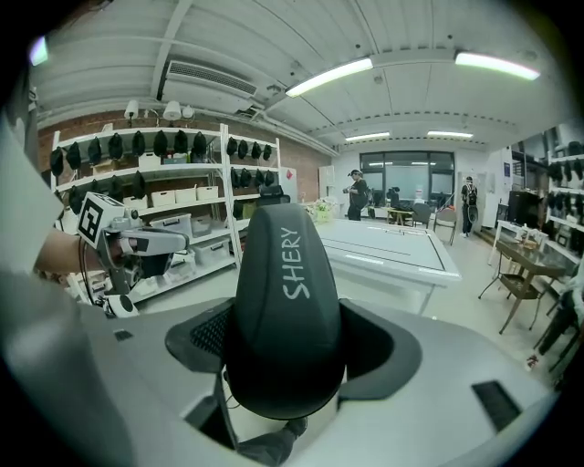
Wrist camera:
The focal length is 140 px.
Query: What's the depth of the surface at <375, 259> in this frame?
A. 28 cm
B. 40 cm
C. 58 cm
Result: B.
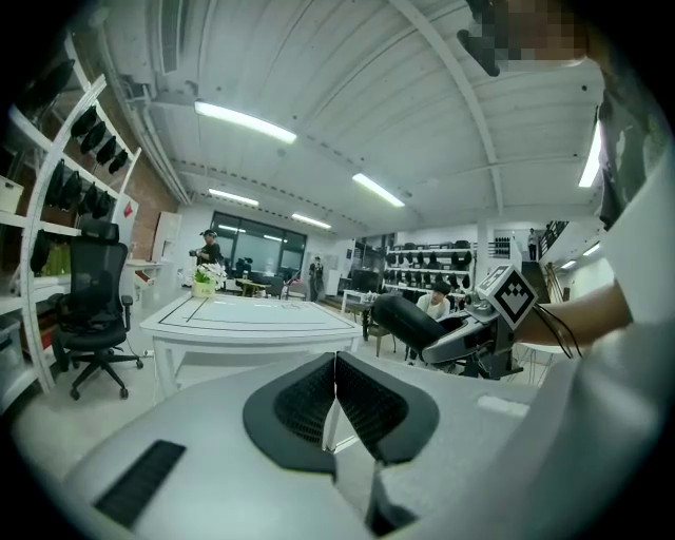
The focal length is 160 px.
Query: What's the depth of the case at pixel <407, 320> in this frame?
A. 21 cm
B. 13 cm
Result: A.
